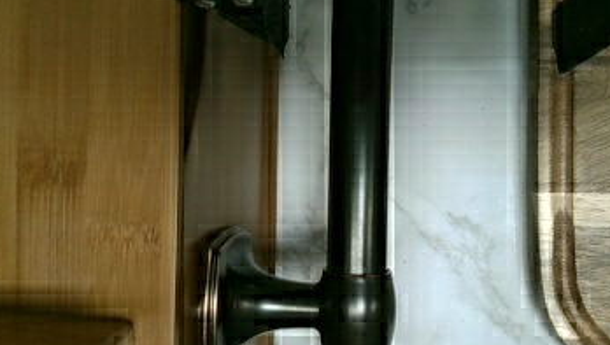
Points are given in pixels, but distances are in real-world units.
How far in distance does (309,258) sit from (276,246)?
1.8 centimetres

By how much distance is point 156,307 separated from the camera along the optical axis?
150mm

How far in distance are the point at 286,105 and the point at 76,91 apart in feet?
0.431

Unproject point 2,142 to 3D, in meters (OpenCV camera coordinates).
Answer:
(-0.088, -0.009, 0.159)

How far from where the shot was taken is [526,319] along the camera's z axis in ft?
0.838

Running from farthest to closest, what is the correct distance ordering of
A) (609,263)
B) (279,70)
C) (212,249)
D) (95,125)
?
(279,70), (609,263), (212,249), (95,125)

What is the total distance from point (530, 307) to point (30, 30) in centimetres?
23.4

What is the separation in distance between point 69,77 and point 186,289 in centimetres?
6.9

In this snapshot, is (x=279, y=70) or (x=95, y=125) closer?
(x=95, y=125)

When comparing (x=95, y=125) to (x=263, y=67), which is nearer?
(x=95, y=125)

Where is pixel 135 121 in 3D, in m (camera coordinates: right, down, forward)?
(-0.047, -0.014, 0.150)

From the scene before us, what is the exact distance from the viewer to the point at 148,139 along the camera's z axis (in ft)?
0.491

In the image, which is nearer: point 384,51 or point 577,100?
point 384,51

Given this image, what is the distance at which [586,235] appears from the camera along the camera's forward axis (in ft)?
0.774

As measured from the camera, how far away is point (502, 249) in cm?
25.7

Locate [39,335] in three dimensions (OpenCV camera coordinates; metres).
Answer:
(-0.067, 0.041, 0.139)

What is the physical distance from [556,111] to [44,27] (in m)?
0.203

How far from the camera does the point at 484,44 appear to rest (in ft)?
0.839

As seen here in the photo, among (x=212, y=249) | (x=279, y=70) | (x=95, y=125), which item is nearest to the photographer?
(x=95, y=125)

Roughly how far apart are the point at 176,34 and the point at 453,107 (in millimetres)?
154

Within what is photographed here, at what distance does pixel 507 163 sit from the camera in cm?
25.5

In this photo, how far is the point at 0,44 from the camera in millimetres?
158

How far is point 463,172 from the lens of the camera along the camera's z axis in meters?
0.259
